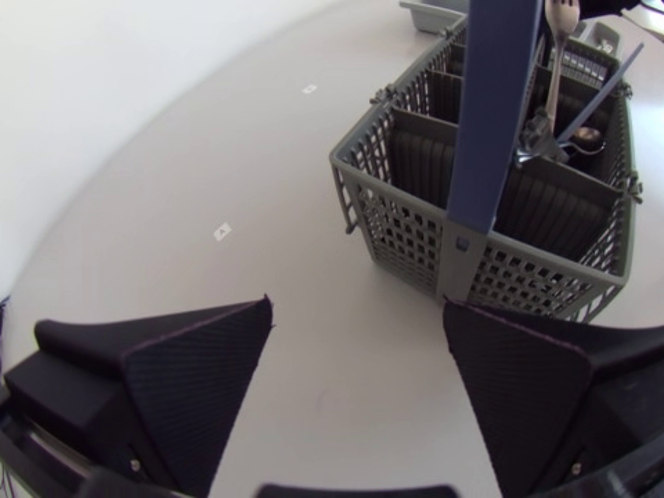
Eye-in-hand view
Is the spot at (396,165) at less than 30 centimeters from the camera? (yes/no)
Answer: Yes.
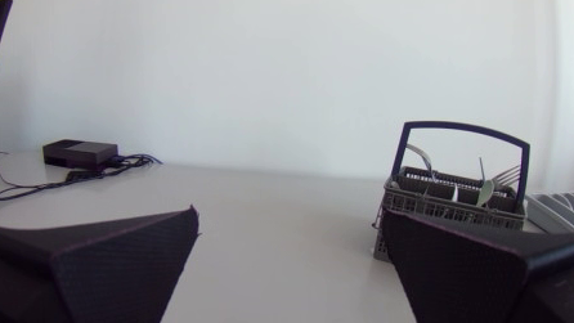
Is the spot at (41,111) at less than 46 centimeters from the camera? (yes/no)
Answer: No.
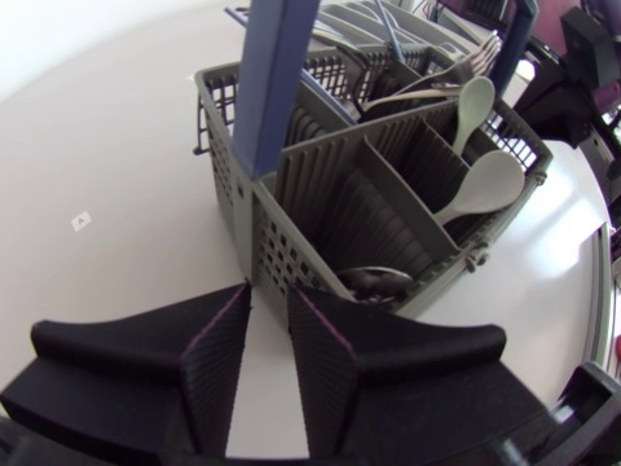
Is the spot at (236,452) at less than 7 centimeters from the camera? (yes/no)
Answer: No.
